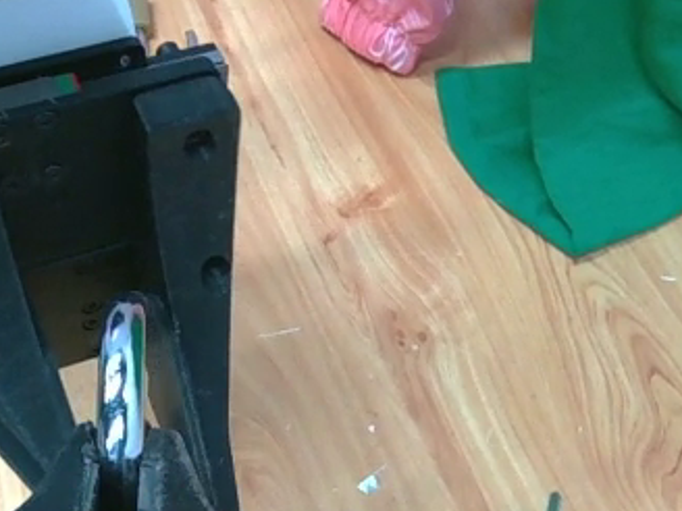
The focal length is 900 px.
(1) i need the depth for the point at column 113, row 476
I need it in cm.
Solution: It's roughly 11.6 cm from the lens.
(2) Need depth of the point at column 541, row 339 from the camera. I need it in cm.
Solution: The depth is 47.0 cm.
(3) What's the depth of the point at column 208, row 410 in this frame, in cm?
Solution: It's about 20.9 cm away.
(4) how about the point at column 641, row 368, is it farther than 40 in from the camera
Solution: No
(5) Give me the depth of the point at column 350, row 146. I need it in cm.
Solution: Its depth is about 54.6 cm.
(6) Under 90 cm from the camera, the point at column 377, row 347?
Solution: Yes
